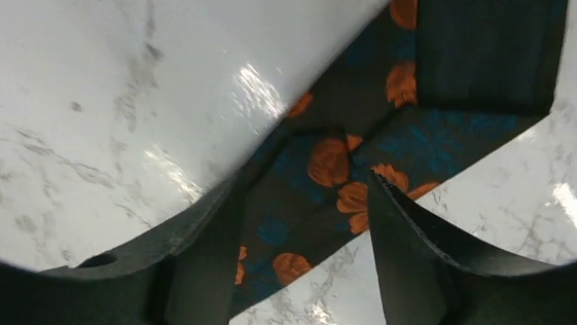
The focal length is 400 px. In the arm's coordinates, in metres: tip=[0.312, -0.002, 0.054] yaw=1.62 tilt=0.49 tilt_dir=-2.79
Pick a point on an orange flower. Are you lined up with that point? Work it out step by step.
Orange flower: at (329, 158)
Spot straight below the gripper: (320, 134)
Offset right in the image: about 0.004 m
Offset up in the image: about -0.012 m
Image right, in the arm's axes = (cos(yaw), sin(yaw)) = (cos(1.62), sin(1.62)) = (-0.049, 0.999)
Image up, in the arm's axes = (-sin(yaw), cos(yaw)) = (-0.999, -0.049)
Move = offset right * image right + offset up * image up = 0.004 * (-0.049, 0.999) + (-0.012) * (-0.999, -0.049) = (0.012, 0.005) m
New position = tip + move = (0.312, -0.002) + (0.012, 0.005) = (0.324, 0.003) m
Length of the move = sqrt(0.012^2 + 0.005^2) = 0.013 m
Lined up (within 0.02 m)? 0.013 < 0.02, so yes
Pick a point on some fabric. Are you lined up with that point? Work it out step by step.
Fabric: at (448, 74)
Spot straight below the gripper: (320, 134)
Offset right in the image: about 0.055 m
Offset up in the image: about 0.030 m
Image right, in the arm's axes = (cos(yaw), sin(yaw)) = (cos(1.62), sin(1.62)) = (-0.049, 0.999)
Image up, in the arm's axes = (-sin(yaw), cos(yaw)) = (-0.999, -0.049)
Move = offset right * image right + offset up * image up = 0.055 * (-0.049, 0.999) + 0.030 * (-0.999, -0.049) = (-0.033, 0.053) m
New position = tip + move = (0.312, -0.002) + (-0.033, 0.053) = (0.279, 0.051) m
Length of the move = sqrt((-0.033)^2 + 0.053^2) = 0.062 m
Lined up (within 0.02 m)? 0.062 >= 0.02, so no
